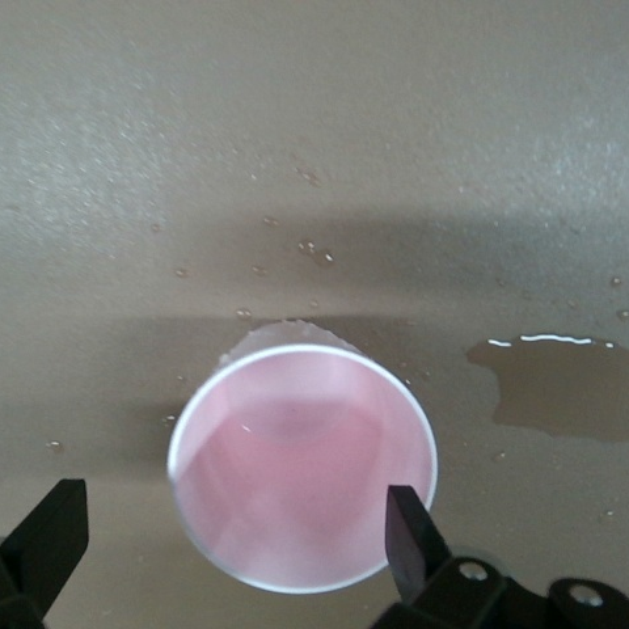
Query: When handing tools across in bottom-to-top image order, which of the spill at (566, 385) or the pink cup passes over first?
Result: the pink cup
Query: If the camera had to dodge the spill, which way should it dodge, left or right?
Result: left
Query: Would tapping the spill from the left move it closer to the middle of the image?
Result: no
